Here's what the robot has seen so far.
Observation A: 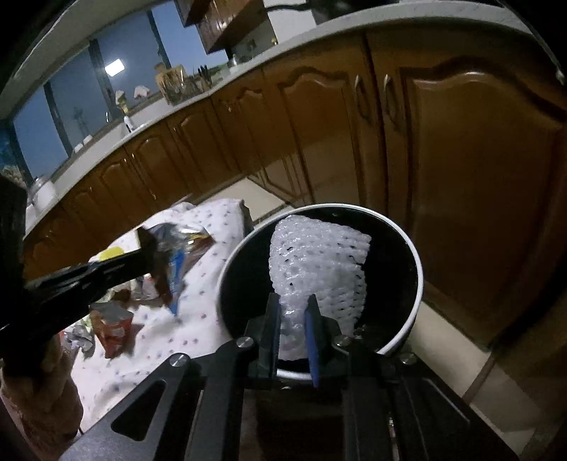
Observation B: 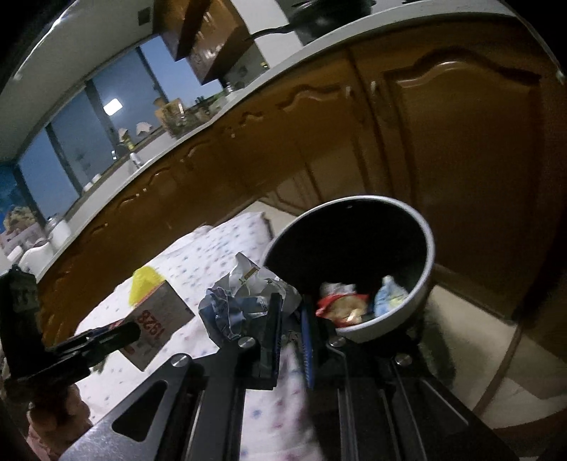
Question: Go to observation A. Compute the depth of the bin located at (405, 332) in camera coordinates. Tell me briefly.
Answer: About 13.2 centimeters.

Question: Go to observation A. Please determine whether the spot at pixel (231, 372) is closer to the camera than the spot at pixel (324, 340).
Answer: Yes.

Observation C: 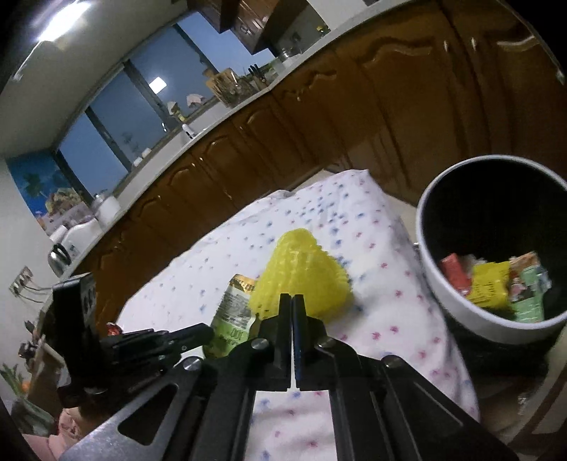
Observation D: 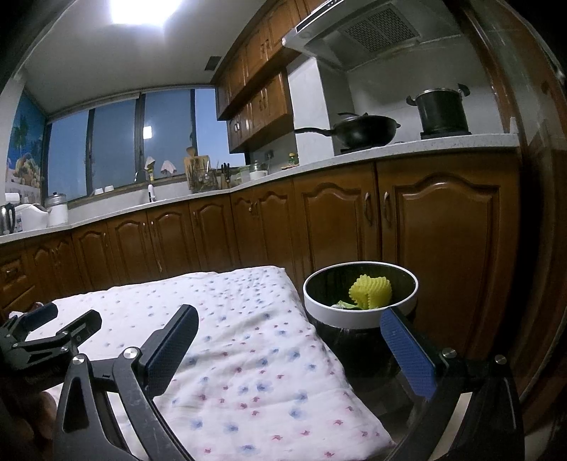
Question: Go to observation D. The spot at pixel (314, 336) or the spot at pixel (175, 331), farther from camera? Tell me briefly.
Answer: It's the spot at pixel (314, 336).

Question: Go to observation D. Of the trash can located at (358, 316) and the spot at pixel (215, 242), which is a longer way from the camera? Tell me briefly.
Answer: The spot at pixel (215, 242), by depth.

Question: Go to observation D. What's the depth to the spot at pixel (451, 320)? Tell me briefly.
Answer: Maybe 50.4 centimeters.

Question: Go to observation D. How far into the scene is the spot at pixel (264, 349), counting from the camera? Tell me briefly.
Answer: Its depth is about 25.6 centimeters.

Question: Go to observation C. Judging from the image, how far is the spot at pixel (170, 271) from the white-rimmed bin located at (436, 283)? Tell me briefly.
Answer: ~61.1 centimeters

